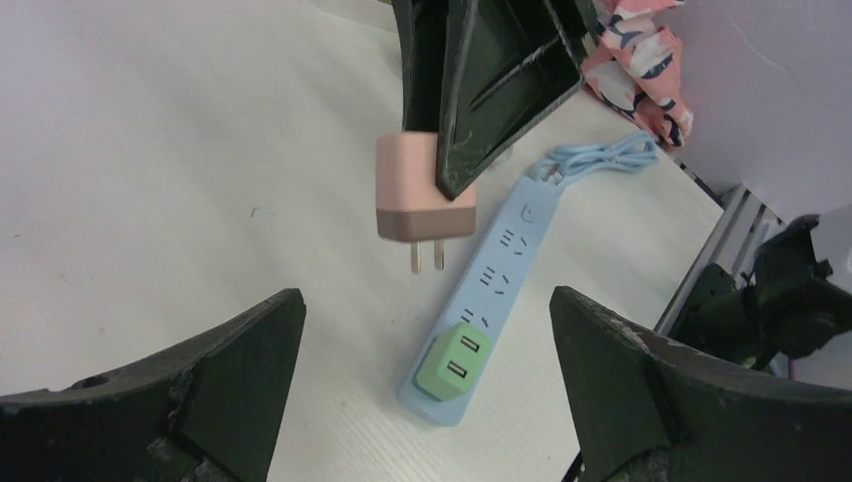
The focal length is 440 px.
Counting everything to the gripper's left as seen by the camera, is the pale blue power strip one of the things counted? No
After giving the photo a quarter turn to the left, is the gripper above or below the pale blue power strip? Below
